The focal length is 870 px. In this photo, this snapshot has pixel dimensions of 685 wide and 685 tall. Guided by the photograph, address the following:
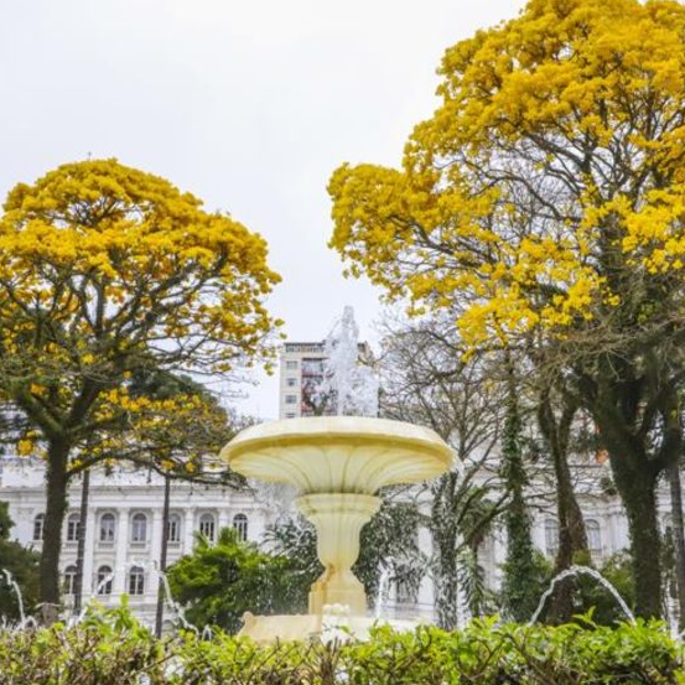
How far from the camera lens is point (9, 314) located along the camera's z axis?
53.2 feet

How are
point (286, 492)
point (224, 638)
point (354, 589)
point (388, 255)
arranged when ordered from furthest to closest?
1. point (388, 255)
2. point (286, 492)
3. point (354, 589)
4. point (224, 638)

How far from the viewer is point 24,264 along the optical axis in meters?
15.7

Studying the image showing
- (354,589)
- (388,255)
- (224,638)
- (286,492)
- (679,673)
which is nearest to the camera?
(679,673)

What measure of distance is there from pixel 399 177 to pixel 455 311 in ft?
10.9

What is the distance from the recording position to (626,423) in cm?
1457

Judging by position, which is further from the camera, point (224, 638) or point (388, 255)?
point (388, 255)

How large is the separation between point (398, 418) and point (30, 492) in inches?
1528

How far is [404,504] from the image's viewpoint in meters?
23.1

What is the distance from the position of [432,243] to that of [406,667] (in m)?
12.3

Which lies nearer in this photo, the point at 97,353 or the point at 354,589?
the point at 354,589

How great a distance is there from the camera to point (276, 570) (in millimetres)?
22790

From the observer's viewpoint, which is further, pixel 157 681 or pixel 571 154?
pixel 571 154

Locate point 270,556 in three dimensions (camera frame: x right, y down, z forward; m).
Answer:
(-2.17, 6.49, 26.48)

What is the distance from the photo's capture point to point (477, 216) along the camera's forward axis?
14.4 meters

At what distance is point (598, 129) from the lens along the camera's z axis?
13.0m

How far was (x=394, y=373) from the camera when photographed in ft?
72.9

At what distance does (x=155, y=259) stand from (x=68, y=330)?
7.88 feet

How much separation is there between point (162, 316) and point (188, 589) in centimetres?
1731

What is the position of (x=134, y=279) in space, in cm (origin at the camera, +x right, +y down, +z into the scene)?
(-397, -121, 1672)

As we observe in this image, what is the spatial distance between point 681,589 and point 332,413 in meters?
11.9

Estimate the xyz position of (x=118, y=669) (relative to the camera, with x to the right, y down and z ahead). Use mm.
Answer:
(-963, 1404, 3756)

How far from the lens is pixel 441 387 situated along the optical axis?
20927 mm
